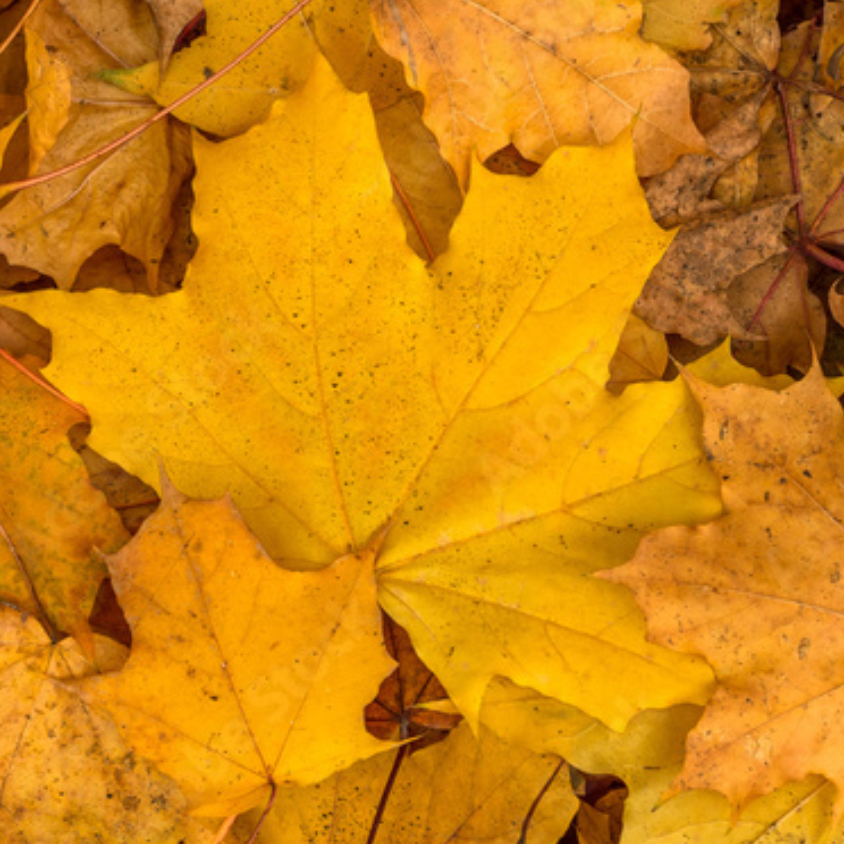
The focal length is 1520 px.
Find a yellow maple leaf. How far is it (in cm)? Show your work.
Pixel: (445, 384)
Endpoints: (200, 234), (704, 677)
Size in pixels = sqrt((704 - 200)^2 + (677 - 234)^2) = 671 px
Actual size ≈ 14.2 cm
Distance from the camera = focal length * actual size / size in pixels = 1520 * 14.2 / 671 = 32.2 cm
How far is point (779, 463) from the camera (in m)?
0.323
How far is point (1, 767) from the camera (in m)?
0.336
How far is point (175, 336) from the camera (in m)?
0.320
